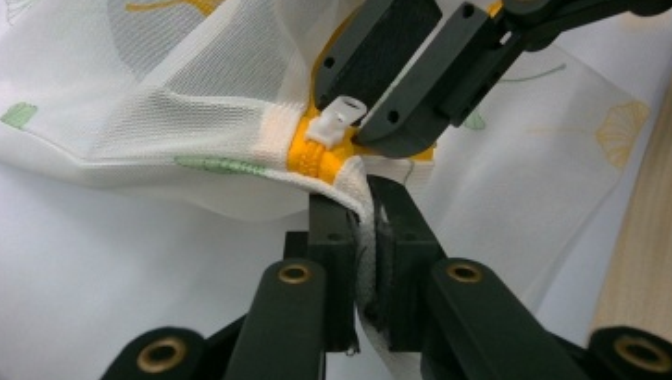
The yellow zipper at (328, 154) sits 85mm from the camera.
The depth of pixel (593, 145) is 189mm.
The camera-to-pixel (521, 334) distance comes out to 55mm.
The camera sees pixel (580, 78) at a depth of 209mm.
